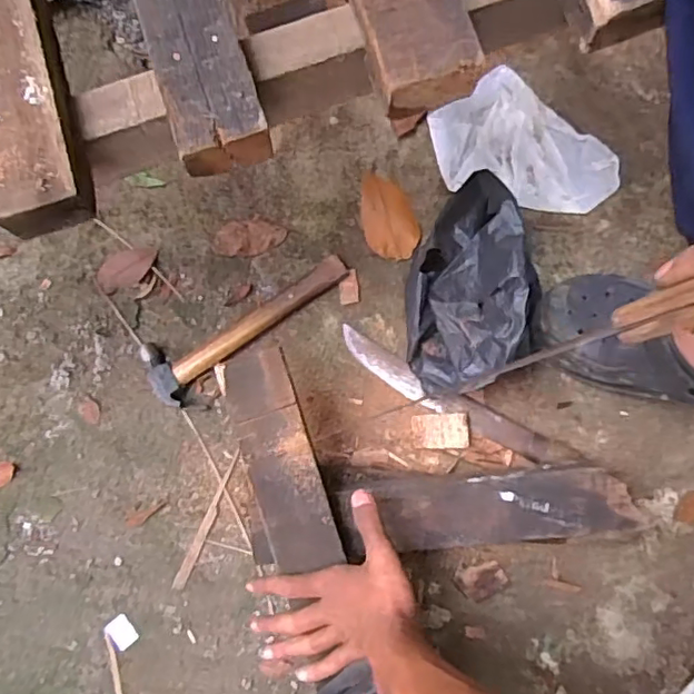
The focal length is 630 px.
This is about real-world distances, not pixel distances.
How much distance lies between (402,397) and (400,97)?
355mm

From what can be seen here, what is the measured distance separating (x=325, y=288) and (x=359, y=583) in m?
0.321

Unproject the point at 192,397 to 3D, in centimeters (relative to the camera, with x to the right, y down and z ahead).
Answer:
(-16.8, 5.5, 69.3)

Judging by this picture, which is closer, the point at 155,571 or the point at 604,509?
the point at 604,509

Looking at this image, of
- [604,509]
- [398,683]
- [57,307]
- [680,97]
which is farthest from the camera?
[57,307]

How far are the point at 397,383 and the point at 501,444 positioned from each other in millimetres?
127

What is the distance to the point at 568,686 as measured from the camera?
63.4 cm

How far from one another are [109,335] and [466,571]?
0.464 m

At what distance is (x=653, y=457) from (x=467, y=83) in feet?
1.525

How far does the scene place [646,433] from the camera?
2.251ft

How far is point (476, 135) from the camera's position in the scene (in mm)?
743

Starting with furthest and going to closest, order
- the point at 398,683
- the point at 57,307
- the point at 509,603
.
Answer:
1. the point at 57,307
2. the point at 509,603
3. the point at 398,683

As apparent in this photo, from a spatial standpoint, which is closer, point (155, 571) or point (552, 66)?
point (155, 571)

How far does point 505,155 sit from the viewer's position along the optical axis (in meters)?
0.746

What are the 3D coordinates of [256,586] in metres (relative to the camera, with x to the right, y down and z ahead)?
(-0.078, 0.207, 0.548)

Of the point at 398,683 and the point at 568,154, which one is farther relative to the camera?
the point at 568,154

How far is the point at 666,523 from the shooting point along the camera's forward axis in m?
0.661

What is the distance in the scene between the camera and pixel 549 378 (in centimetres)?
70.0

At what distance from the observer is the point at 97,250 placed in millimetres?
721

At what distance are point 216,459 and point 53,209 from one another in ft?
1.157

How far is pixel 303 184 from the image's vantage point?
747 millimetres

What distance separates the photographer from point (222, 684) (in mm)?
646

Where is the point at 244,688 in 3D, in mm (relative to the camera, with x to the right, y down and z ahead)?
(-105, 349, 647)
